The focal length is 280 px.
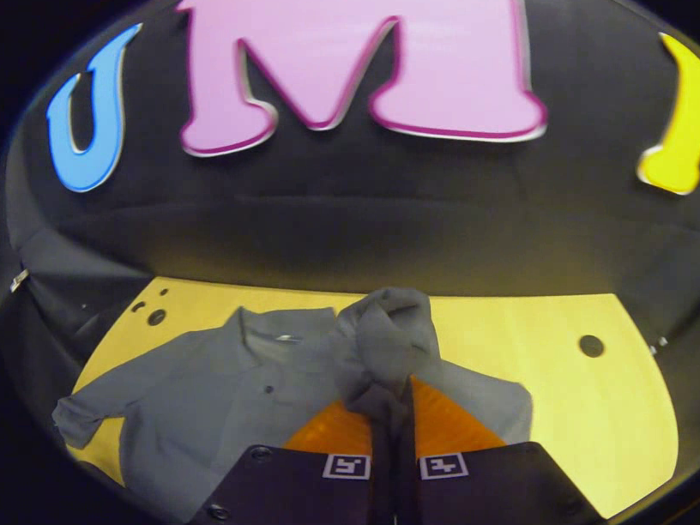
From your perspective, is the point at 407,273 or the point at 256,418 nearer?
the point at 256,418

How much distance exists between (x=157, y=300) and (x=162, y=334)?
138mm

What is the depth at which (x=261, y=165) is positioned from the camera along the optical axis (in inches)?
10.60

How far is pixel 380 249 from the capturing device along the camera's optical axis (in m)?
0.368

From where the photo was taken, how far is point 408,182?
0.272 meters

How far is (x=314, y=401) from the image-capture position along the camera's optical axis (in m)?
0.318

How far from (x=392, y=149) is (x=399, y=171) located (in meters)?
0.029

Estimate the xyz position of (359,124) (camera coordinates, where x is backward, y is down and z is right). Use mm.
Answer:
(-223, -143, 4)

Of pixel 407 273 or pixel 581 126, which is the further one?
pixel 407 273

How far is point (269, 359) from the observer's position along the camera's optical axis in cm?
38.7

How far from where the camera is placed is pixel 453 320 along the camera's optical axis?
422mm

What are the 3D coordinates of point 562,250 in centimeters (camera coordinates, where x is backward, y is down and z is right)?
(-32.2, -2.0, 31.5)

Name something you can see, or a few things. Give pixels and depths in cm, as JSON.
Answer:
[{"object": "yellow table", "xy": [560, 376], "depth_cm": 28.4}, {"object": "shirt", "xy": [217, 393], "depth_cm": 33.3}]

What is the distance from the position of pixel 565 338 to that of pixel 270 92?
55.8cm

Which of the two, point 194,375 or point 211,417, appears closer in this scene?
point 211,417

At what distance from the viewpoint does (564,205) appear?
0.842ft

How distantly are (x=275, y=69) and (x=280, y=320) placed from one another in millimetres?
404

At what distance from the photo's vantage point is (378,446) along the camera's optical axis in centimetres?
7.6
